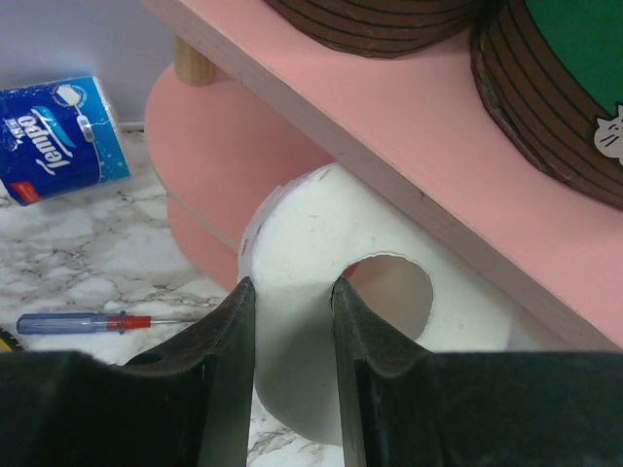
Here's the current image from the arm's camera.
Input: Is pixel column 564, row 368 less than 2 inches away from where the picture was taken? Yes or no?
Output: Yes.
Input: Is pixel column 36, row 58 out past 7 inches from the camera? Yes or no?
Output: Yes.
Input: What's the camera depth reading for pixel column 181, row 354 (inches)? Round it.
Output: Approximately 3 inches.
